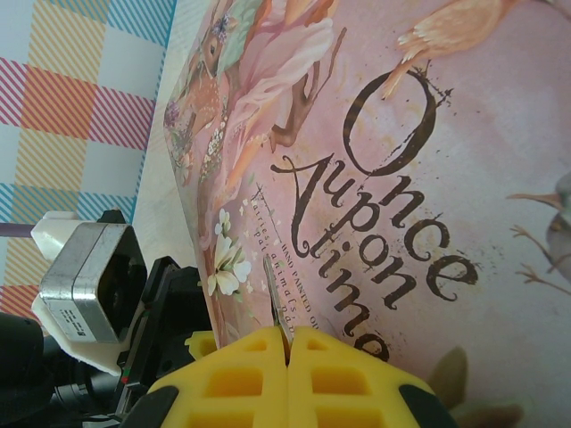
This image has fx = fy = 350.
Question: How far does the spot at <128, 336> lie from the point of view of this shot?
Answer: Approximately 18.3 centimeters.

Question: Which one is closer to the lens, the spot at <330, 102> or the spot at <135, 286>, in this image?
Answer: The spot at <330, 102> is closer to the camera.

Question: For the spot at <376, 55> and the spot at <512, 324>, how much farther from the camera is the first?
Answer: Something like 2.9 centimeters.

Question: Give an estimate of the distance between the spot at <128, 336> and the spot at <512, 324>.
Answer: ~17.8 centimeters

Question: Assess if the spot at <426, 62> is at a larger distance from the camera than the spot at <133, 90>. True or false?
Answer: false

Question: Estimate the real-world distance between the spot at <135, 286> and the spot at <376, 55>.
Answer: Best guess: 14.9 centimeters.

